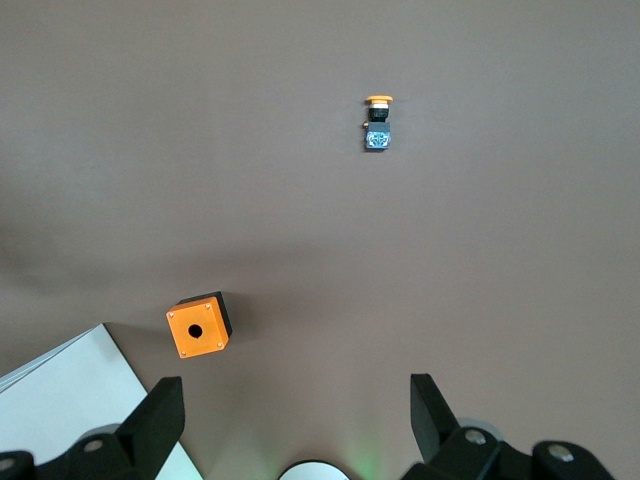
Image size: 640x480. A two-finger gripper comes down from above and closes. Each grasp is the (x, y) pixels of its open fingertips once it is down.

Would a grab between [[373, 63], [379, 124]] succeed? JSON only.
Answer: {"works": false, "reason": "finger_hits_object"}

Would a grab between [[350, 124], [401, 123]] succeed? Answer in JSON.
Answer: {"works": true}

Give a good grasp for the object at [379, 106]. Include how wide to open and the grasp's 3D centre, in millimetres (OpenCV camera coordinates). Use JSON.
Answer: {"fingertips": [[359, 123], [393, 124]], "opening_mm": 53, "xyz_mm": [83, -181, 594]}

